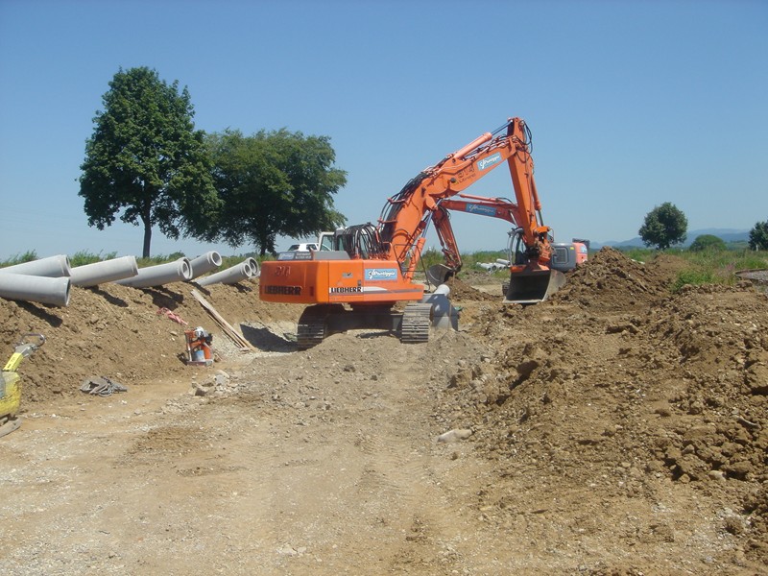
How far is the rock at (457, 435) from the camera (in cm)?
735.2
